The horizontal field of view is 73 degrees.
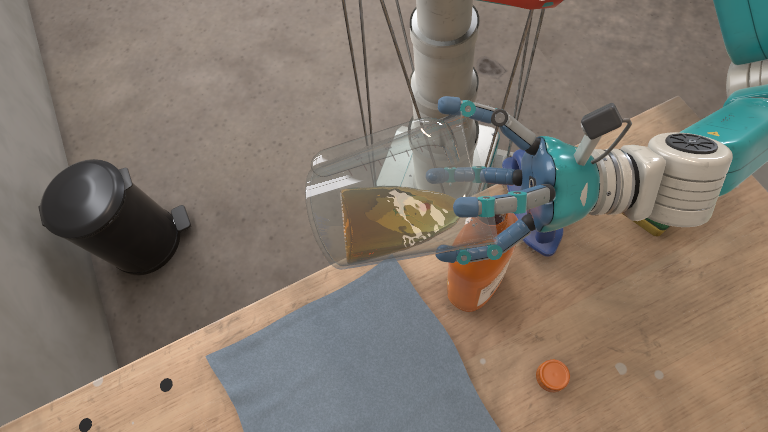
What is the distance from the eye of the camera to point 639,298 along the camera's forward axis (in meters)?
0.717

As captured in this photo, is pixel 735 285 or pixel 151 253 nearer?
pixel 735 285

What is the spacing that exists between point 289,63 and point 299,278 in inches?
35.34

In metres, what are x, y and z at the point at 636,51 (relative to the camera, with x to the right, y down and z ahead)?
(0.939, -0.612, 1.935)

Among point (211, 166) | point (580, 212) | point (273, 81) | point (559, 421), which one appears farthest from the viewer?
point (273, 81)

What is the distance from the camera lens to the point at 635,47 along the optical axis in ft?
6.373

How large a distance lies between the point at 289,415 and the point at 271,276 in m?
1.056

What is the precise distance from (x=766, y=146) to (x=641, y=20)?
67.71 inches

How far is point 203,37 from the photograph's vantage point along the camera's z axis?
2.177 m

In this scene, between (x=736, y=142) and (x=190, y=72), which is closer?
(x=736, y=142)

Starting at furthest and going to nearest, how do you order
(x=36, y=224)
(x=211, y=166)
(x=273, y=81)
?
1. (x=273, y=81)
2. (x=211, y=166)
3. (x=36, y=224)

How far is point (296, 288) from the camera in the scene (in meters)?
0.771

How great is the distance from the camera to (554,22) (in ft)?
6.649

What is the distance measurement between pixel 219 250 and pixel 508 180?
1455mm

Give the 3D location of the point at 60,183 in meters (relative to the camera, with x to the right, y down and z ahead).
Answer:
(-0.925, -0.093, 1.488)

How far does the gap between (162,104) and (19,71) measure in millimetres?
515

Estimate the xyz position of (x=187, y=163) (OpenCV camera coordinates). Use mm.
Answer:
(-730, -195, 1933)

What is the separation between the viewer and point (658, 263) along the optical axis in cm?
73.3

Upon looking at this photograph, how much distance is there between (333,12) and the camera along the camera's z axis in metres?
2.161

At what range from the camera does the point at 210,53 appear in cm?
213.8

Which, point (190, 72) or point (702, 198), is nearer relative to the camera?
point (702, 198)

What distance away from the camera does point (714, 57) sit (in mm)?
1891

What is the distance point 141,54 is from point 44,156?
0.605 meters
